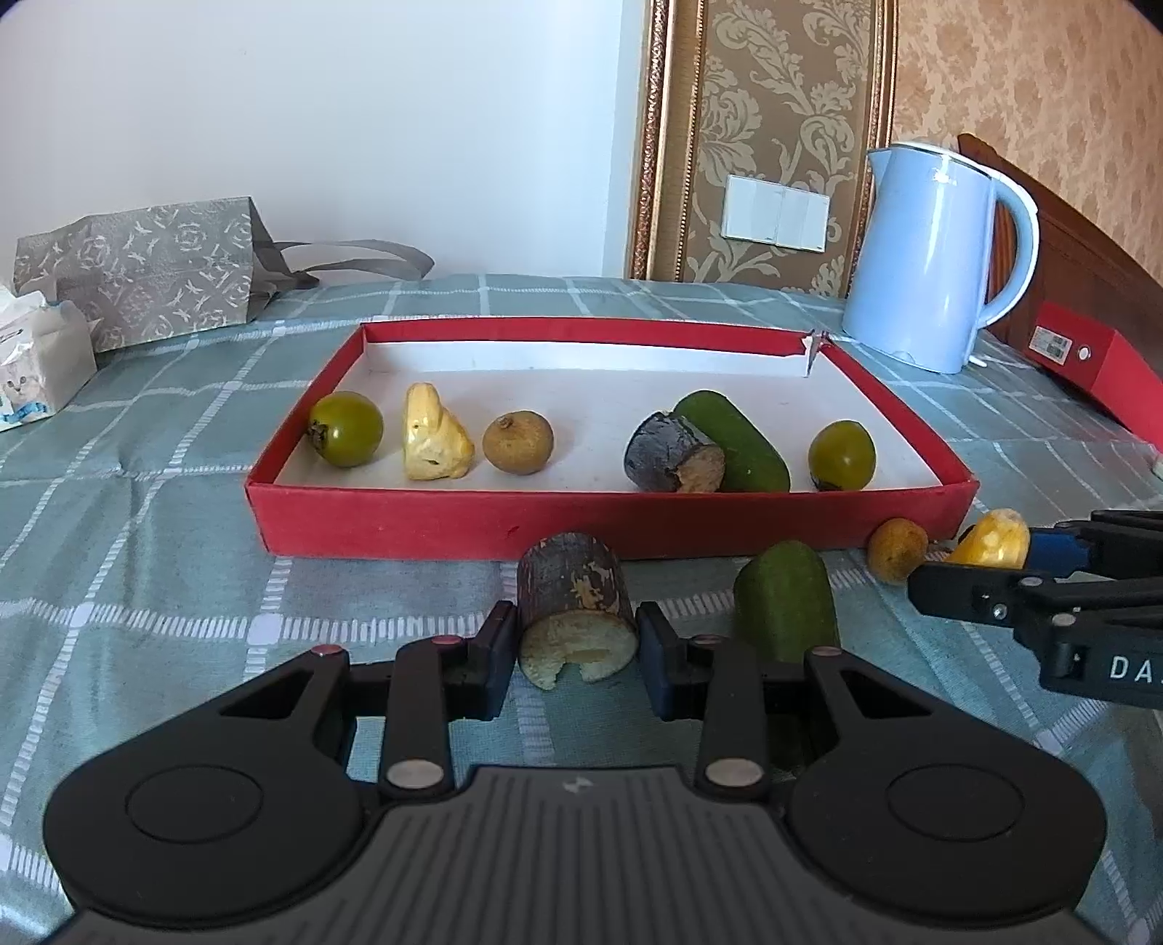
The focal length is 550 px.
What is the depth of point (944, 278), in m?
0.43
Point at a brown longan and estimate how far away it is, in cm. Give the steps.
Pixel: (519, 440)
Edge pixels: (482, 443), (554, 443)
Span in the image = 554 - 482 = 72 px
Physical span ≈ 3.1 cm
Depth = focal length × physical span / span in the image = 550 × 3.1 / 72 = 23.7 cm
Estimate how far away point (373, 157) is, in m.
0.60
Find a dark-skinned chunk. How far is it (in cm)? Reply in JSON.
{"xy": [671, 456], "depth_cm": 21.0}
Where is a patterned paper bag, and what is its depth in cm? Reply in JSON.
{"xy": [145, 269], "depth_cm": 34.6}
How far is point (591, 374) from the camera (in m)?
0.34
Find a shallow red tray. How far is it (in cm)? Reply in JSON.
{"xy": [437, 518], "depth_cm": 18.0}
